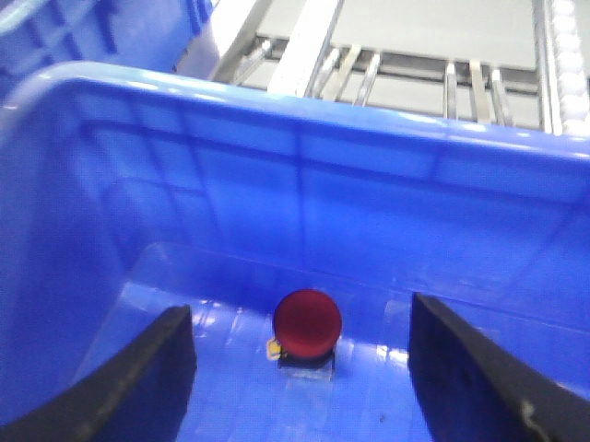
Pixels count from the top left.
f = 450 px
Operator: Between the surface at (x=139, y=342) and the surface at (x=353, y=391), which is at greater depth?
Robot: The surface at (x=353, y=391)
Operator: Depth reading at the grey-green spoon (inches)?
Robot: The camera can't see the grey-green spoon from here.
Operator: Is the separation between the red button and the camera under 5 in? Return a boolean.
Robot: False
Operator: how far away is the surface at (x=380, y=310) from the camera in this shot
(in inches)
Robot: About 12.3 in
